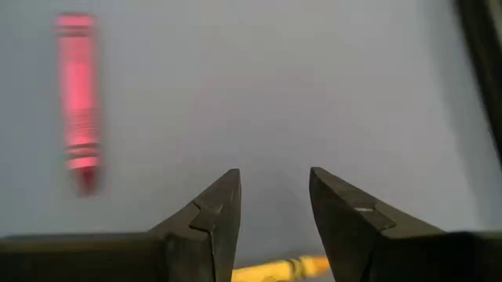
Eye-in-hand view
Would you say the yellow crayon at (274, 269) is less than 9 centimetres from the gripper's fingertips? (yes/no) yes
